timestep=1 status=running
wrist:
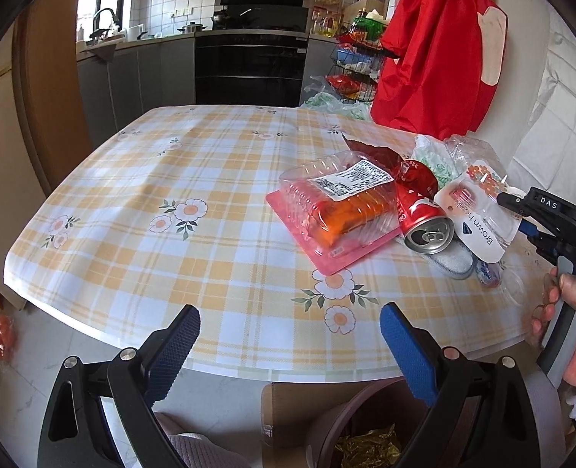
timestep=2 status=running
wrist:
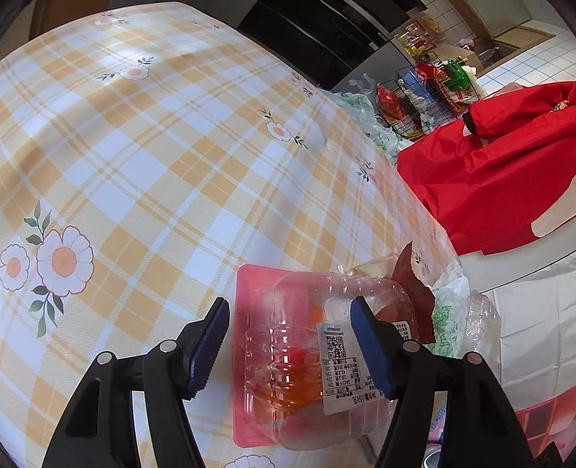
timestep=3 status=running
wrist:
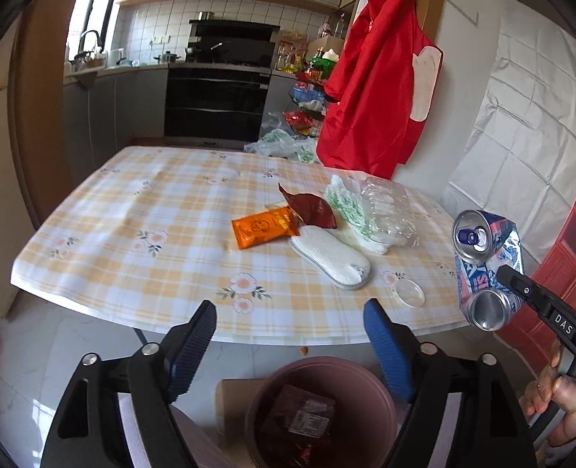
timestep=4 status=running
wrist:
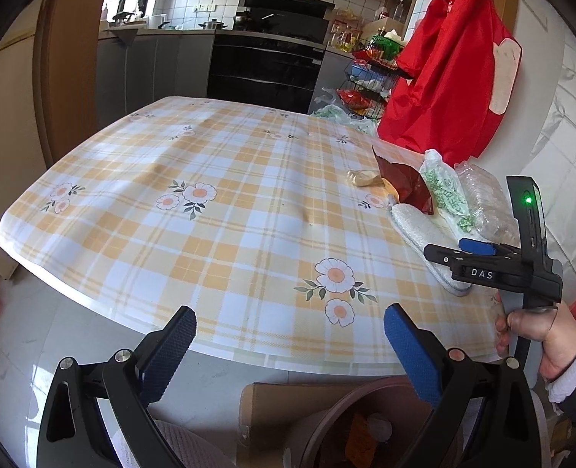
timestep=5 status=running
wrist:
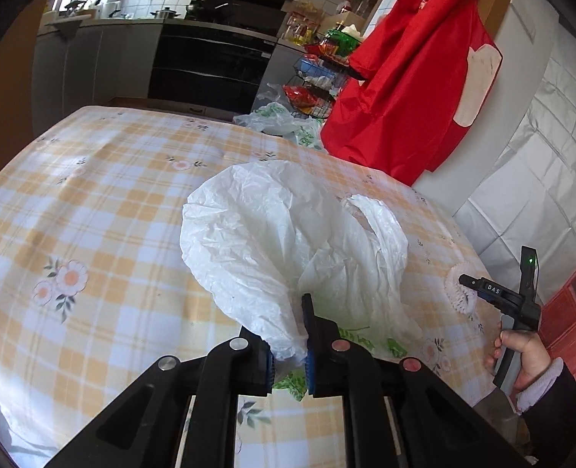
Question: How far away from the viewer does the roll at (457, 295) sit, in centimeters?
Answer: 33.2 cm

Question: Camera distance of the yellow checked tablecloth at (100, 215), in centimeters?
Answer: 20.2 cm

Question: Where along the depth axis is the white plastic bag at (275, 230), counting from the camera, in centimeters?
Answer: 12.5 cm

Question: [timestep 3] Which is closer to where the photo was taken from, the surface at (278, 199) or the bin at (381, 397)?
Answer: the bin at (381, 397)

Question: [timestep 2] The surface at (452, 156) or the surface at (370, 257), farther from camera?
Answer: the surface at (452, 156)

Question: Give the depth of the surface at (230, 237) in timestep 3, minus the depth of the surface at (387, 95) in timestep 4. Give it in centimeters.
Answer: -71.1 cm

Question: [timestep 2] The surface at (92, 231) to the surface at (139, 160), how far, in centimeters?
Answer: 5.8 cm

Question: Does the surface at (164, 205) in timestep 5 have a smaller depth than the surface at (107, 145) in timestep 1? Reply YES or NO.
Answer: YES

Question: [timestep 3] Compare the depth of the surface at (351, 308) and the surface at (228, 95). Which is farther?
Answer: the surface at (228, 95)

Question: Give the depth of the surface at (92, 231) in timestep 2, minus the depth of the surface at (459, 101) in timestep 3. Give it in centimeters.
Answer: -50.5 cm

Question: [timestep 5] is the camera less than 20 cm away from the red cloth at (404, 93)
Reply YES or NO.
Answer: NO

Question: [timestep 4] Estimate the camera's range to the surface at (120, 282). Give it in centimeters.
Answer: 15.3 cm

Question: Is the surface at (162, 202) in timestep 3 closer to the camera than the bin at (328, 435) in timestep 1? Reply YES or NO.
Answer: NO

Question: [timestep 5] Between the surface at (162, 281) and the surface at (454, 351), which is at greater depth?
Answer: the surface at (454, 351)

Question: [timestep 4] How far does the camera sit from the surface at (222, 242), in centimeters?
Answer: 20.8 cm

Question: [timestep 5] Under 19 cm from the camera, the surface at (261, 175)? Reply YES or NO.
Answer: YES

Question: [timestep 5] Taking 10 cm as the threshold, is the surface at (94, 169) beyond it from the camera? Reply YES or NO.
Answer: YES

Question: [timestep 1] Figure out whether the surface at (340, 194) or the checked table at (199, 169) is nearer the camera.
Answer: the surface at (340, 194)

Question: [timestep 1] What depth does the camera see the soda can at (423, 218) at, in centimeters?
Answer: 18.5 cm

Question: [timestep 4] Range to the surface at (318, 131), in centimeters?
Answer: 49.3 cm

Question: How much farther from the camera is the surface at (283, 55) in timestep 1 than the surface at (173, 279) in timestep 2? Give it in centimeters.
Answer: 133.1 cm

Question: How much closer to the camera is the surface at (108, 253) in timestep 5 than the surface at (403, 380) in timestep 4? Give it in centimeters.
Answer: 6.2 cm

